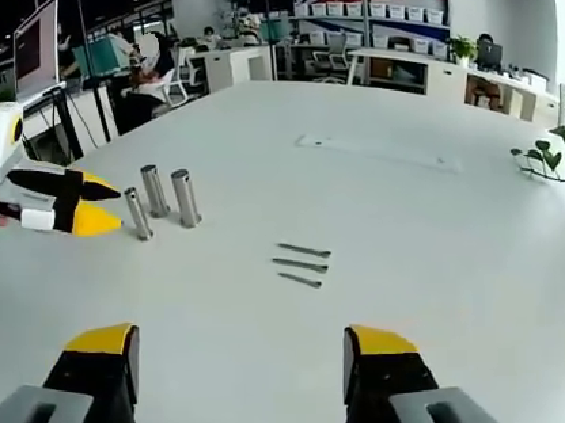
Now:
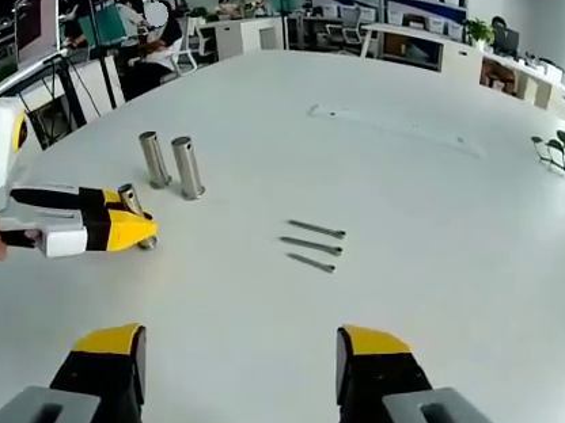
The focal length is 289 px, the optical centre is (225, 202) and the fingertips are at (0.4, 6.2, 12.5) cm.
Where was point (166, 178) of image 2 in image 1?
[165, 208]
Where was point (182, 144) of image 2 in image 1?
[181, 177]
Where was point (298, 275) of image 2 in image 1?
[288, 293]
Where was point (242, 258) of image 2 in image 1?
[237, 278]
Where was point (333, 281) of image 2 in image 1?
[320, 296]
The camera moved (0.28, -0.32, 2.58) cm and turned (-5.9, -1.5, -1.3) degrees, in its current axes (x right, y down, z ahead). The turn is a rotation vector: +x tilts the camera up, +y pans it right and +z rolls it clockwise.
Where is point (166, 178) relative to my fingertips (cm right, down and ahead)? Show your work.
Same point in image 1: (165, 208)
Lens distortion: small
Without the rotation = (165, 208) rotated by (5.9, 1.5, 1.3) degrees = (173, 177)
Parallax in x = 173 - 166 = 7 px, too small to triangulate
Depth by eye ≈ 32.9 cm
Right of the camera ≈ -6.8 cm
Down from the camera ≈ -2.9 cm
From the fingertips = (right, down, depth) - fingertips = (-6.8, -2.9, 32.9) - (0.4, 6.2, 12.5) = (-7.2, -9.1, 20.4) cm
Between the fingers? no
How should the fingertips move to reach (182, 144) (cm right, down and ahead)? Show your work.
Same point in image 1: (181, 177)
Lens distortion: small
Without the rotation = (181, 177) rotated by (5.9, 1.5, 1.3) degrees = (189, 146)
Parallax in x = 189 - 182 = 7 px, too small to triangulate
Depth by eye ≈ 26.6 cm
Right of the camera ≈ -4.0 cm
Down from the camera ≈ -5.5 cm
From the fingertips = (right, down, depth) - fingertips = (-4.0, -5.5, 26.6) - (0.4, 6.2, 12.5) = (-4.4, -11.7, 14.1) cm
Between the fingers? no
